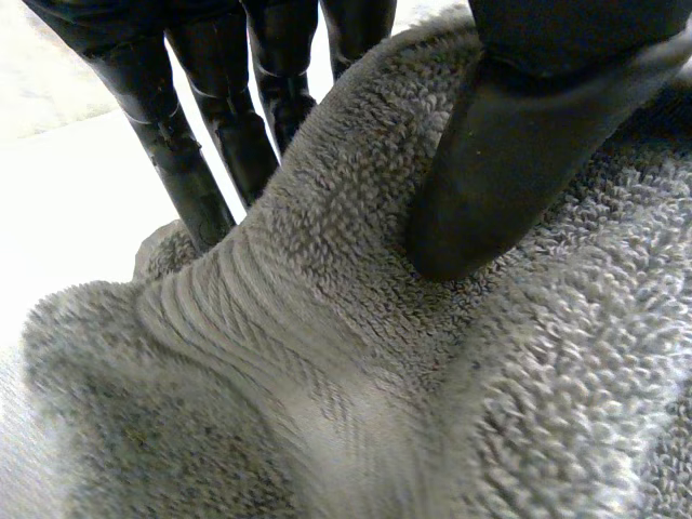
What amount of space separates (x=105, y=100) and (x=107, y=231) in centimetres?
36.6

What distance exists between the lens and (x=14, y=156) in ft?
1.523

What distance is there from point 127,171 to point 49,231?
99mm

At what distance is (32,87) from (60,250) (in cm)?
35.4

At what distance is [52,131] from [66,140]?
0.062 m

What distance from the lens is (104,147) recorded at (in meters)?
0.449

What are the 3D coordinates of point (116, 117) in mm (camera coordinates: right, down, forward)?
(-299, -189, 545)

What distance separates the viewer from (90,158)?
42.6 cm

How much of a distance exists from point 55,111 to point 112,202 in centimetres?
30.4

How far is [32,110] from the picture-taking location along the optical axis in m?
0.513

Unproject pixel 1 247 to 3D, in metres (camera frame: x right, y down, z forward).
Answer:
(-0.245, -0.011, 0.298)

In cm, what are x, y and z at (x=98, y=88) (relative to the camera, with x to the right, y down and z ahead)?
(-32.7, -23.1, 55.3)

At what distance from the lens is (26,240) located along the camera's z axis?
0.988ft

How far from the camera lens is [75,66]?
52.9 centimetres

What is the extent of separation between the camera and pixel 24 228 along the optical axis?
316mm

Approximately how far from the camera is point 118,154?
427 millimetres

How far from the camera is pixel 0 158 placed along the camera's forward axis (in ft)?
1.517
